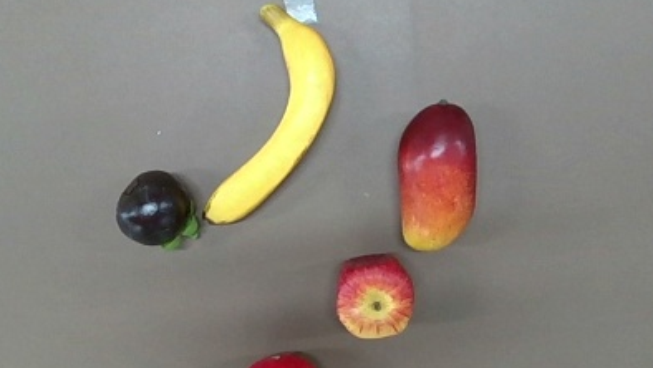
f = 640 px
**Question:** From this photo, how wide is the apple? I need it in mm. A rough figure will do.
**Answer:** 61 millimetres.

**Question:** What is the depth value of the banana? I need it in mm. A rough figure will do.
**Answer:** 522 millimetres.

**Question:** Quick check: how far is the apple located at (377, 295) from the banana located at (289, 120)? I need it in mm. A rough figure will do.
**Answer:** 157 millimetres.

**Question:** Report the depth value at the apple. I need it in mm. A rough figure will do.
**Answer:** 512 millimetres.

